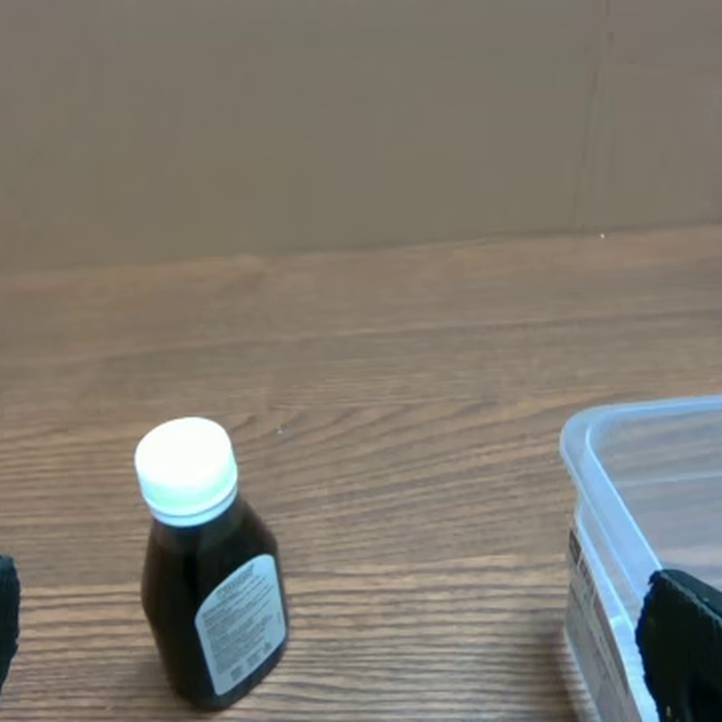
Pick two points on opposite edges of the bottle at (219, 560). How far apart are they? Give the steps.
True size ≈ 4.4 cm
Endpoints: (144, 571), (276, 553)
Size in pixels = √((276 - 144)² + (571 - 553)²) = 133 px
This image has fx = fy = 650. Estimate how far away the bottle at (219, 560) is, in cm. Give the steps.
Distance from the camera = focal length × true size / size in pixels = 650 × 4.4 / 133 = 21.5 cm
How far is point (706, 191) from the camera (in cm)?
58.4
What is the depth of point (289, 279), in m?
0.554
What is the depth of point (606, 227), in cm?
60.1
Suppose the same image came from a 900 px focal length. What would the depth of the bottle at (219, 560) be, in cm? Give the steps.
Distance from the camera = focal length × true size / size in pixels = 900 × 4.4 / 133 = 29.8 cm
